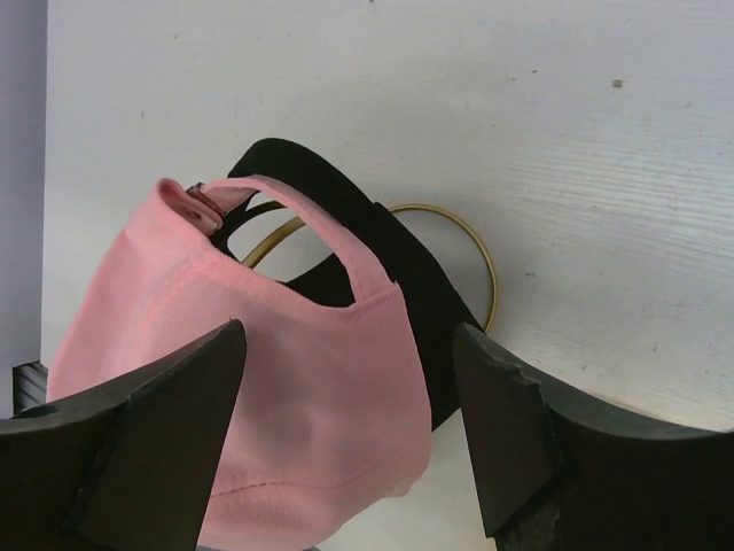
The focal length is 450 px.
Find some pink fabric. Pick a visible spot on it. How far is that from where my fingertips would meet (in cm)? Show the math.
Where the fingertips would meet: pixel (348, 332), depth ≈ 14.9 cm
Pink fabric: pixel (329, 433), depth ≈ 16.6 cm
Forward = object depth - fingertip depth = 16.6 - 14.9 = 1.7 cm
Right of the fingertips ≈ -0.8 cm
Down from the fingertips ≈ 3.9 cm
Distance = sqrt(forward^2 + right^2 + down^2) = sqrt(1.7^2 + (-0.8)^2 + 3.9^2) = 4.3 cm
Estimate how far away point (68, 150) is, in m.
0.616
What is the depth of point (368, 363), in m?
0.167
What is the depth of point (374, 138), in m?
0.390
